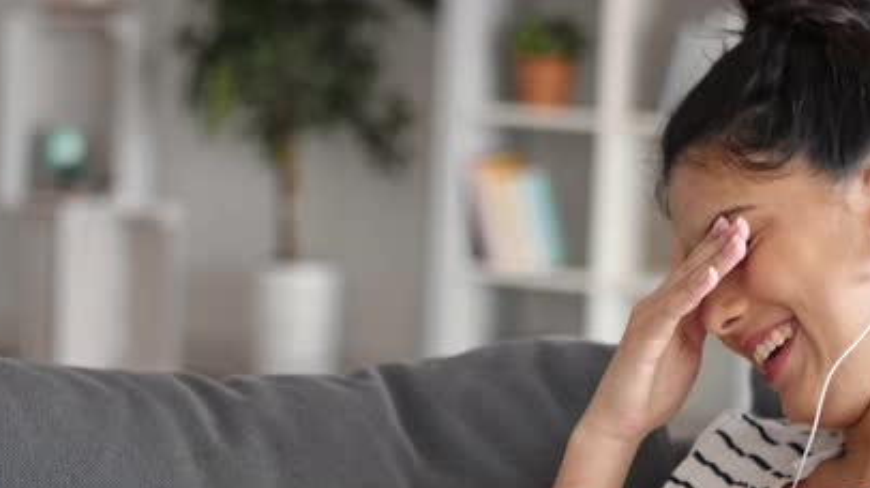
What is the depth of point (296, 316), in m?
4.96
